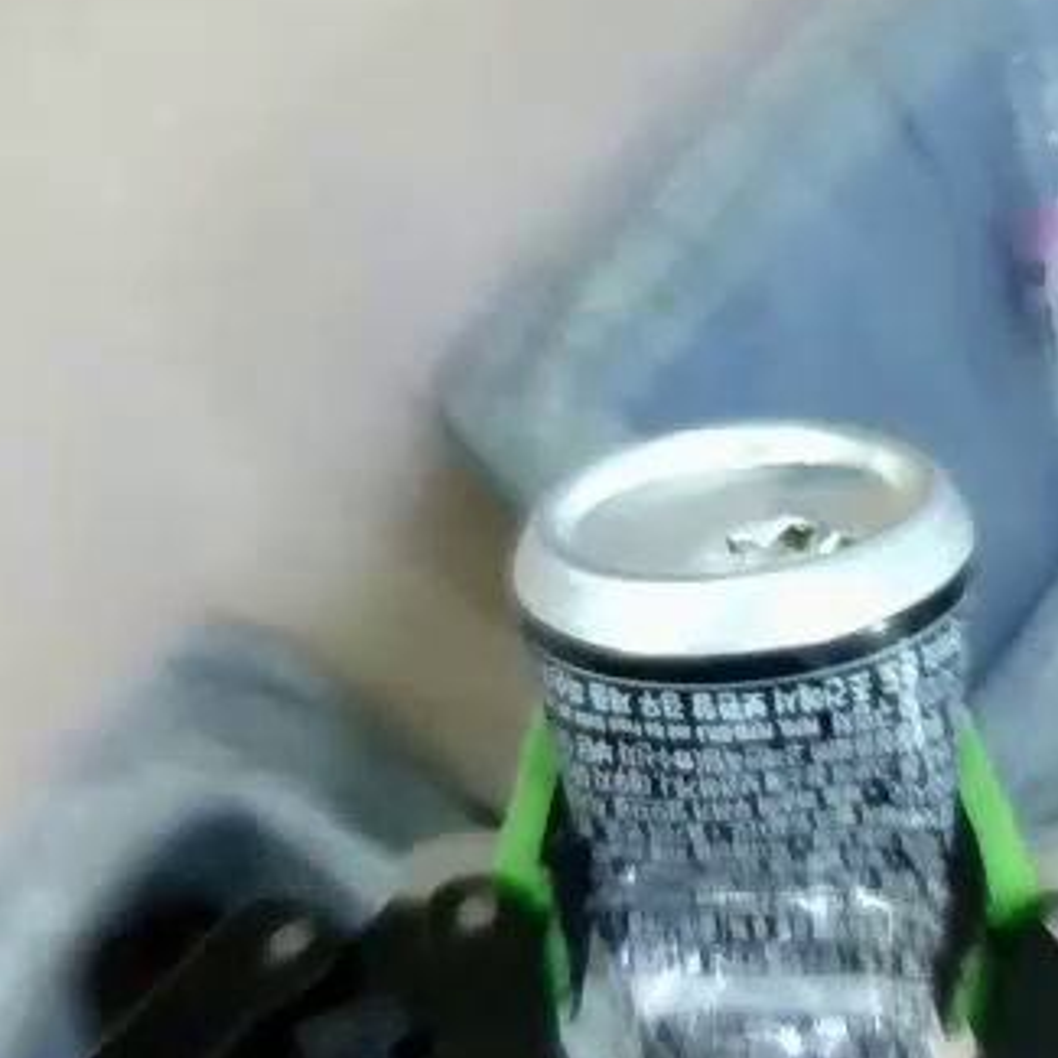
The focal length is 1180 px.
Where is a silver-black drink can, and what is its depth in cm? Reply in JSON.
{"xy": [734, 590], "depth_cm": 11.1}
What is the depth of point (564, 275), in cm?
31.3
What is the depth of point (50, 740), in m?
0.280
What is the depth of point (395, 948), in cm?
10.8
